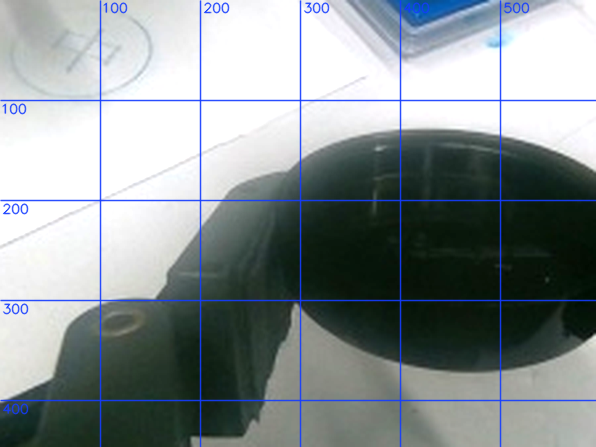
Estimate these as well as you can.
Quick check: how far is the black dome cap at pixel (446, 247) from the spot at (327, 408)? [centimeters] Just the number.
6.8
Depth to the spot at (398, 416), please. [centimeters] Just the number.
13.4
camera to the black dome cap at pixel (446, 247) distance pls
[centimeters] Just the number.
8.1
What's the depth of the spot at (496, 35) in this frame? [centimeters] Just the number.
20.4
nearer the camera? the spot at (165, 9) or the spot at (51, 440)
spot at (51, 440)
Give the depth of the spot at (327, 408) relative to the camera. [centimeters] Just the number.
13.5
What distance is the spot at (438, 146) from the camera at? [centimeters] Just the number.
8.3
